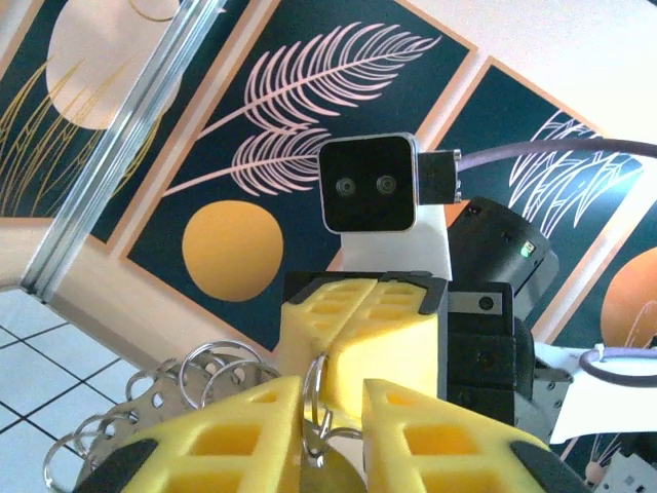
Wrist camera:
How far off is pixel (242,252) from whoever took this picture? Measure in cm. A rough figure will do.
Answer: About 71 cm
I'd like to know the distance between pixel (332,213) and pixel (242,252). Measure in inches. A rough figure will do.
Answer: About 21 in
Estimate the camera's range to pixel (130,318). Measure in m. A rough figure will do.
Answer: About 0.72 m
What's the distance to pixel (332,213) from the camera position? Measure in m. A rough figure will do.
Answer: About 0.18 m
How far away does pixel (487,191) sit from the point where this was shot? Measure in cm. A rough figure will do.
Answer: About 68 cm
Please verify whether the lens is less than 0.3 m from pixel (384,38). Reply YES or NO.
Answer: NO
